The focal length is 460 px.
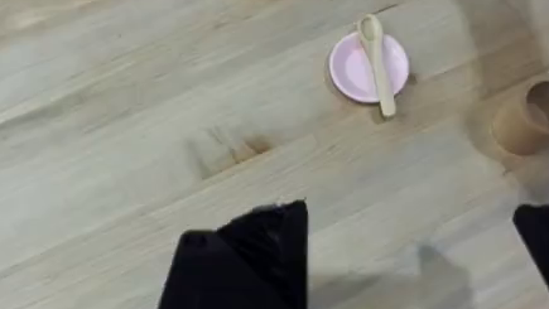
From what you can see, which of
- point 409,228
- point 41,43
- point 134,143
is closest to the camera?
point 409,228

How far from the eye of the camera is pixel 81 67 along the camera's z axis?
48.6 centimetres

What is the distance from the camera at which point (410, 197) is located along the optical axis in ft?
1.408

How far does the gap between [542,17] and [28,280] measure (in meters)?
0.572

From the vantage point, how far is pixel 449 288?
1.318 ft

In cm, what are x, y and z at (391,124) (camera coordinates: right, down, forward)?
(11.7, -3.0, 45.2)

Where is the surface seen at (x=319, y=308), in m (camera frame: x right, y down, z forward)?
(0.041, 0.138, 0.402)

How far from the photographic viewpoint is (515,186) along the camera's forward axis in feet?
1.402

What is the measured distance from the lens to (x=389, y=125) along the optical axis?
0.453m

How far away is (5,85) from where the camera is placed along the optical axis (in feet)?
1.587

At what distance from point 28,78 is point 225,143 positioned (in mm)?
210

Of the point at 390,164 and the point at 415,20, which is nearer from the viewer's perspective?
the point at 390,164

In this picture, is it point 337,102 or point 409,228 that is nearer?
point 409,228

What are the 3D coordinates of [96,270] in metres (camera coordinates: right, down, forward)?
(-0.160, 0.105, 0.423)

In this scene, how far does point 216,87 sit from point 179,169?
91 mm

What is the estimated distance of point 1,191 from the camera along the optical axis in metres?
0.450

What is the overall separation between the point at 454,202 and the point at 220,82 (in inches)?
10.23

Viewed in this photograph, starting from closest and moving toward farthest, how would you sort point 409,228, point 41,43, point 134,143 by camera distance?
1. point 409,228
2. point 134,143
3. point 41,43

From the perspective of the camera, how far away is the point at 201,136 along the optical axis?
0.458 meters

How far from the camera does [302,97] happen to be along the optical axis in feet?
1.528

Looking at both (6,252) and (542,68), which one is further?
(542,68)

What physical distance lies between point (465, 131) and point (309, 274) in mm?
208

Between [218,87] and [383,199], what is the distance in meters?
0.198
